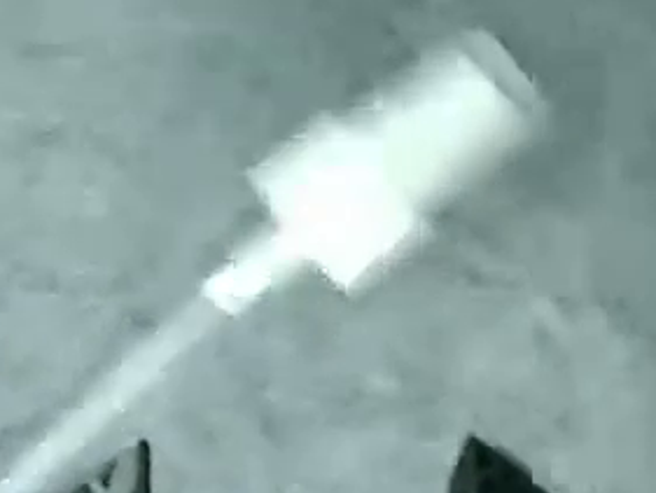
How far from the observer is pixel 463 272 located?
0.626 feet

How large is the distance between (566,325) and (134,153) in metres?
0.08

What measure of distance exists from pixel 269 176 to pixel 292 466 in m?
0.06

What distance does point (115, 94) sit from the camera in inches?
7.17

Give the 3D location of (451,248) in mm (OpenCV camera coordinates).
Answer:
(22, 1, 189)

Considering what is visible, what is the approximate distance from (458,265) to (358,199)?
0.071 ft

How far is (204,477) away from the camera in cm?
20.5

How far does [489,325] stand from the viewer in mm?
194

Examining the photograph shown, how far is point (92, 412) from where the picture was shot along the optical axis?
0.20m

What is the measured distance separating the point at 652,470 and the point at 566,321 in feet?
0.12

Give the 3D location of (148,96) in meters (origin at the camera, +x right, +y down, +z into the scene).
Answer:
(-0.031, -0.025, 0.182)

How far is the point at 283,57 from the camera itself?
180mm

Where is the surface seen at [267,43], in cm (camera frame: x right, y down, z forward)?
(-1.0, -3.4, 18.0)

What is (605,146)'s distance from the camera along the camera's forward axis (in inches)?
7.21

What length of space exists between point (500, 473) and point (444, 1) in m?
0.09

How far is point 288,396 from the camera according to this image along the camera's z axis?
0.20 meters

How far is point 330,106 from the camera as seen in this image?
0.597ft

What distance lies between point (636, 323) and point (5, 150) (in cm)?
11.7
